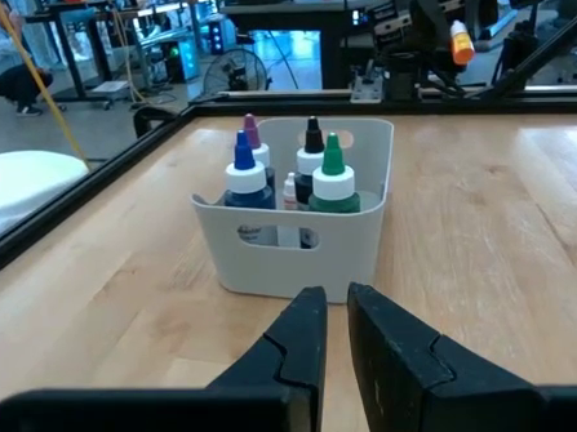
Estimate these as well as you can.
Let me know the depth of point (35, 417). [cm] Just the number.
3.6
Which has more distance from the camera: point (420, 146) or point (182, 23)?
point (182, 23)
Can you tell how far point (479, 172) is from the camera, in cm? Just the number.
48.3
What is the distance between the camera and point (31, 16), in cm? Just the number.
346.9
Distance of point (21, 127) relative to point (31, 16), in cm? Just the number.
91.4
What's the distance from my viewpoint to point (568, 329), in cm? Just the number.
26.9
the camera and point (21, 127) more than 660 cm apart?
No
